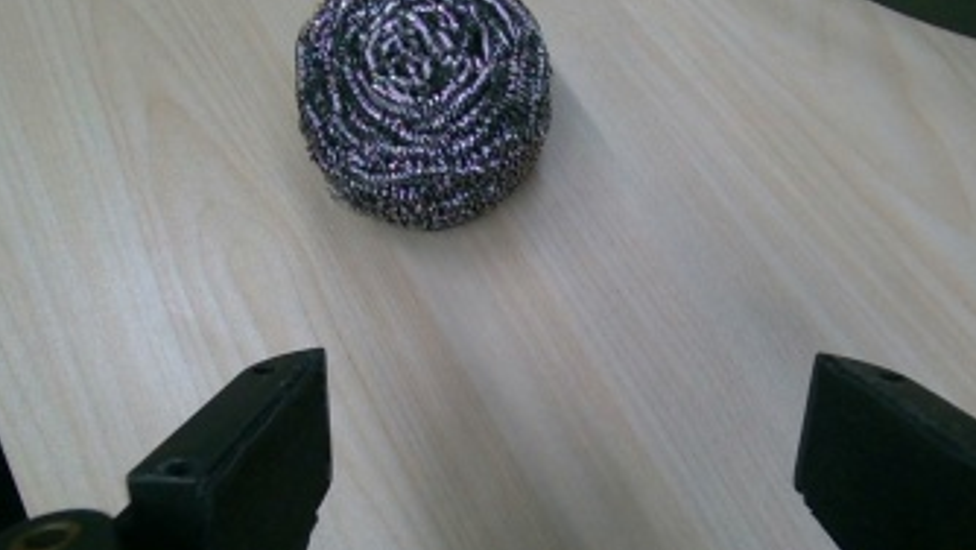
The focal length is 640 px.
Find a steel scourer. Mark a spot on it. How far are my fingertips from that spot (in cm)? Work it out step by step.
Where the fingertips would meet: pixel (551, 373), depth ~ 11.2 cm
Steel scourer: pixel (425, 95), depth ~ 13.5 cm
Ahead = object depth - fingertip depth = 13.5 - 11.2 = 2.3 cm
Right of the fingertips ~ -2.5 cm
Down from the fingertips ~ -5.8 cm
Total distance = sqrt(ahead**2 + right**2 + down**2) = sqrt(2.3**2 + (-2.5)**2 + (-5.8)**2) = 6.7 cm
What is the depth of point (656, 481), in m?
0.150
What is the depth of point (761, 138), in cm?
17.0
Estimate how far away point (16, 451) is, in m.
0.154
